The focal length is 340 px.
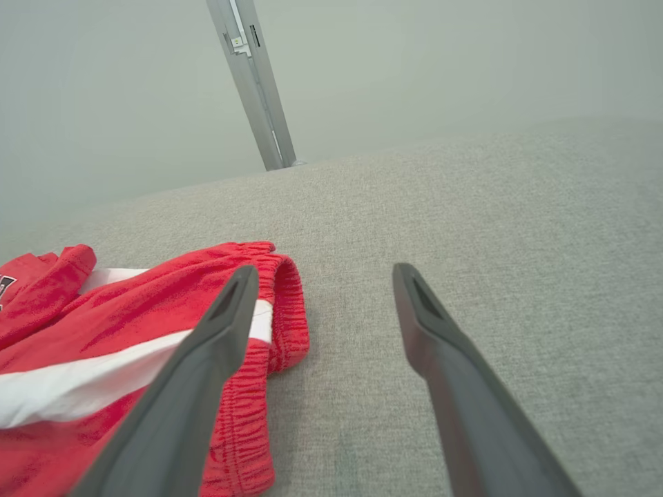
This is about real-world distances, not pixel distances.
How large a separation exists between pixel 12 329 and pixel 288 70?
23.12 inches

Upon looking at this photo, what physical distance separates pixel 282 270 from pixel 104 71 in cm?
69.0

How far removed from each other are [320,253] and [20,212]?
0.985 m

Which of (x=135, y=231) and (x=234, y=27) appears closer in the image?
(x=135, y=231)

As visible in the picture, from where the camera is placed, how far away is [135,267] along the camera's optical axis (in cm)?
29.0

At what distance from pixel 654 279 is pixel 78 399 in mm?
305

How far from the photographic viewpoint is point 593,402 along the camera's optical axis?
0.501 ft

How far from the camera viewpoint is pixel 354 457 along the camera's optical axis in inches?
5.96

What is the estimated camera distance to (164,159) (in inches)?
28.69

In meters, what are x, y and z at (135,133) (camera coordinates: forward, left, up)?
(0.692, 0.415, 0.243)

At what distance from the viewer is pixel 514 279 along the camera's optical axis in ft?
0.687

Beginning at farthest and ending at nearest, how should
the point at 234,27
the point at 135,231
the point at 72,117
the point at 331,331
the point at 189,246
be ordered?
the point at 72,117
the point at 234,27
the point at 135,231
the point at 189,246
the point at 331,331

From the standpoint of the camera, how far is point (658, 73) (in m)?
0.606

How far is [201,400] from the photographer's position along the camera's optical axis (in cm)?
6.7

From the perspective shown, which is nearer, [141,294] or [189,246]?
[141,294]

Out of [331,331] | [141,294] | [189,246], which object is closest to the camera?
[141,294]

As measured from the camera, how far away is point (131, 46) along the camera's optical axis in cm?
59.4

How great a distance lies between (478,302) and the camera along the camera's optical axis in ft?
0.662

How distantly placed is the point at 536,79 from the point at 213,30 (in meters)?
0.582

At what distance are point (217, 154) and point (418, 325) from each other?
28.54 inches

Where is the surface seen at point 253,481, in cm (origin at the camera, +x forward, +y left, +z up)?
(13.4, 3.1, -9.4)

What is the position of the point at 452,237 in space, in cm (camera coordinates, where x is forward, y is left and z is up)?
(24.8, -8.6, 0.7)

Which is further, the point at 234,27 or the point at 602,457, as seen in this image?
the point at 234,27
